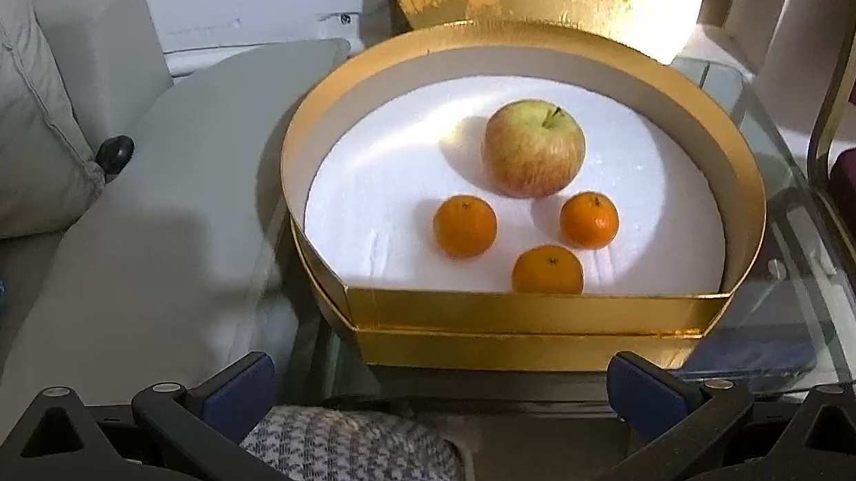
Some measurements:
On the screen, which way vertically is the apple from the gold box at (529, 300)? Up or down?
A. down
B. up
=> B
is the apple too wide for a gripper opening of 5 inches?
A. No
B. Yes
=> A
